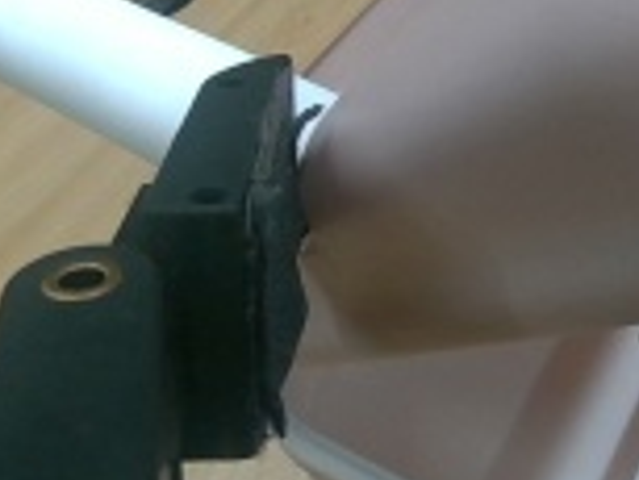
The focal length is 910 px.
### Could you estimate how far point (465, 135) is from the camera in metres?
Roughly 0.080 m.

### what depth is point (499, 265) at
Answer in metres.
Roughly 0.087 m.

### What's the distance from my viewpoint to point (590, 310) in metres?
Roughly 0.084 m.

### Checking: how far is point (348, 260) from my camera right now in metres?
Roughly 0.100 m.

### Depth of point (332, 139) from the viewer in metres?
Roughly 0.096 m.

### depth check: point (590, 73) beyond point (348, 281)?
No.

### What's the as-the-crow-flies distance from point (332, 139) to point (499, 265) in metres?
Roughly 0.023 m.

